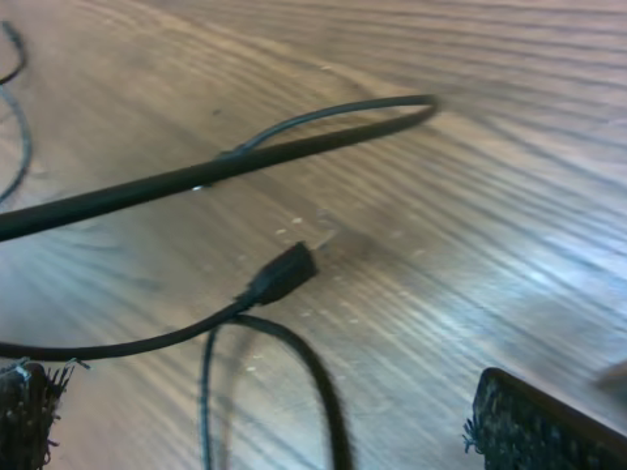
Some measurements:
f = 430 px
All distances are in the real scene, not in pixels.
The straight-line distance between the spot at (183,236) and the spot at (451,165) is 158 millimeters.
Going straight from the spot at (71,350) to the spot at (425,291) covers 242 millimeters.
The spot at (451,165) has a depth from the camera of 196 millimeters.
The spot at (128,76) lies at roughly 317 millimeters from the camera.
